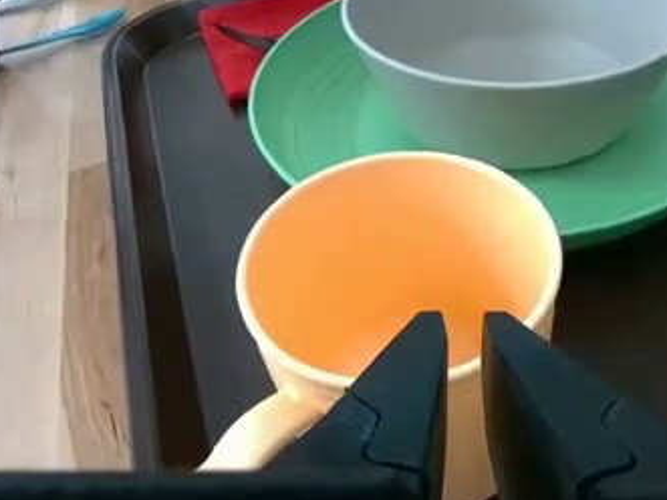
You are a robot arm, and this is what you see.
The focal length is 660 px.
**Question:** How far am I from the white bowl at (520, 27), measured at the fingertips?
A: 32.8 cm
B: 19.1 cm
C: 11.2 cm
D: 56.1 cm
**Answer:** A

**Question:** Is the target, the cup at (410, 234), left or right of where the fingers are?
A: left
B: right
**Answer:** A

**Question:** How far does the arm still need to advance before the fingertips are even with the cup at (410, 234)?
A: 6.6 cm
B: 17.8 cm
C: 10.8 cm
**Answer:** C

